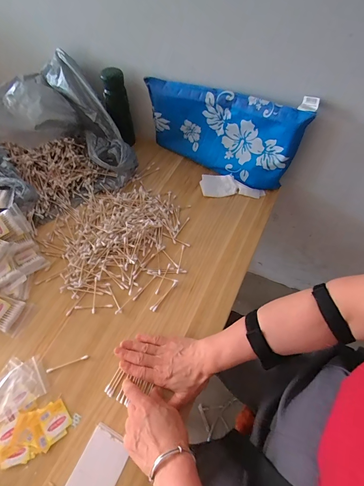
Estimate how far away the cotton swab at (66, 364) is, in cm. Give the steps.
Opposite edges: (46, 372), (89, 356)
Real size ~ 7.6 cm
Size in pixels = sqrt((89 - 46)**2 + (372 - 356)**2) = 46 px
Focal length ~ 270 px
Depth = focal length * real size / size in pixels = 270 * 7.6 / 46 = 44.6 cm
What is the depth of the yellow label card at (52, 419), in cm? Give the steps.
Opposite edges: (47, 404), (63, 437)
Real size ~ 5.4 cm
Size in pixels = sqrt((63 - 47)**2 + (437 - 404)**2) = 37 px
Depth = focal length * real size / size in pixels = 270 * 5.4 / 37 = 39.4 cm
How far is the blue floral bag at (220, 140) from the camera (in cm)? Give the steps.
Opposite edges: (143, 81), (315, 116)
Real size ~ 40.4 cm
Size in pixels = sqrt((315 - 143)**2 + (116 - 81)**2) = 176 px
Depth = focal length * real size / size in pixels = 270 * 40.4 / 176 = 62.0 cm
